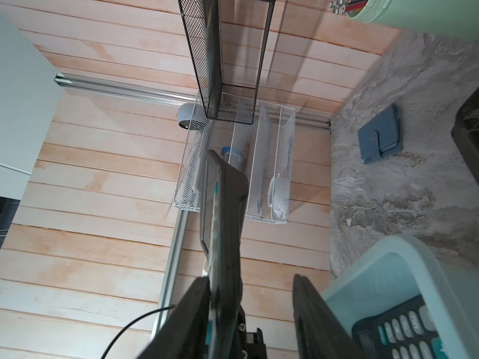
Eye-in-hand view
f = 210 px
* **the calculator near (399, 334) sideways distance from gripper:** right 139 mm
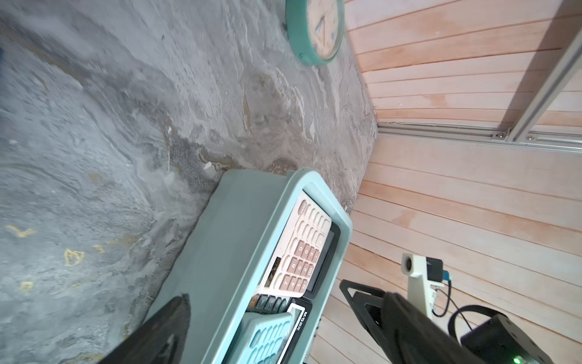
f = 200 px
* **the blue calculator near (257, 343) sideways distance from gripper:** left 30 mm
